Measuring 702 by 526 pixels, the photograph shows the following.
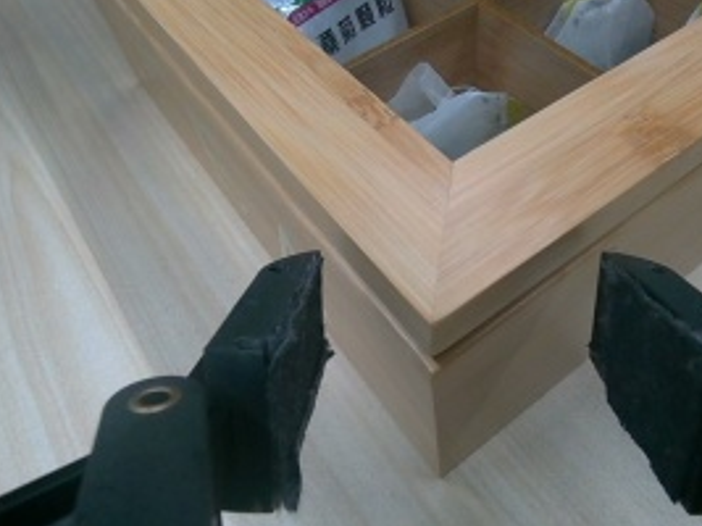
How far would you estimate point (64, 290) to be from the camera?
0.217 m

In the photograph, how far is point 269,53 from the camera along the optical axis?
0.107m

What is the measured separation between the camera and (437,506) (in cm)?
15.5

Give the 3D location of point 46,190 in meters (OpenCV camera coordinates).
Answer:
(-0.125, -0.030, 0.248)

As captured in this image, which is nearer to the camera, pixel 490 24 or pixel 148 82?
pixel 490 24

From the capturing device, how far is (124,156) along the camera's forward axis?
0.830 ft

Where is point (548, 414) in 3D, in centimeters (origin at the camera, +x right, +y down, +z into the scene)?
(5.8, 4.5, 16.4)

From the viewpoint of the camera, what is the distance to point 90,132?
0.265m

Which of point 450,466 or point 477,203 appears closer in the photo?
point 477,203

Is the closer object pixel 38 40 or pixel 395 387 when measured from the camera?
pixel 395 387

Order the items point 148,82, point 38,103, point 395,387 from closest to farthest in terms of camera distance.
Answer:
point 395,387, point 148,82, point 38,103

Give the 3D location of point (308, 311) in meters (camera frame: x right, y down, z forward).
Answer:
(-0.006, 0.007, 0.084)

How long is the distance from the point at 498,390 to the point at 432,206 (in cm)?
4.5

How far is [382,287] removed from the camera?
3.69 inches

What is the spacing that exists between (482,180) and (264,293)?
0.043 meters

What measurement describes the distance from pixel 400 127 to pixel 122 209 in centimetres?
16.5

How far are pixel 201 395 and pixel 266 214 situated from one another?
3.76 inches

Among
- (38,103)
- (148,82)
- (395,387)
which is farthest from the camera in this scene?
(38,103)

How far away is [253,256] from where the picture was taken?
213mm

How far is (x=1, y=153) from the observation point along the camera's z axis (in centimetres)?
26.5

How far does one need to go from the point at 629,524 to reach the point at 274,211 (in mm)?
122

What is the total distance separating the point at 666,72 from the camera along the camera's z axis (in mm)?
104
